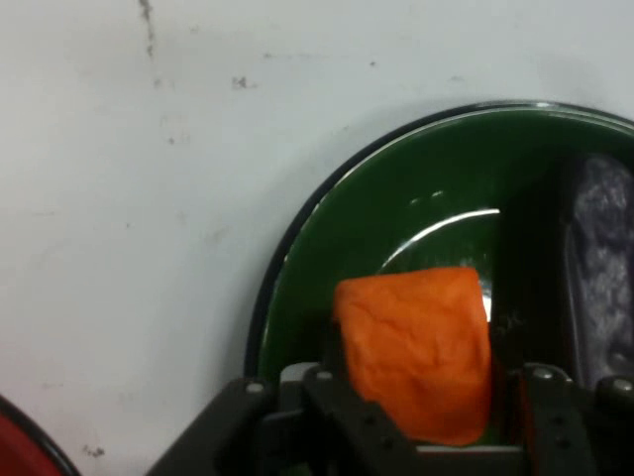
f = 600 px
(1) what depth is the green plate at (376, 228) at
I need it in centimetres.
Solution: 24.8cm
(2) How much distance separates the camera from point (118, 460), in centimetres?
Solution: 22.1cm
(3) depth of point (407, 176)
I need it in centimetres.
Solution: 24.6cm
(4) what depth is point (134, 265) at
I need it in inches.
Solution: 9.6in
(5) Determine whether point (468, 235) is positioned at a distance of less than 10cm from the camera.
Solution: no
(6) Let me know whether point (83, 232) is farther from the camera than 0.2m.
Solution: yes
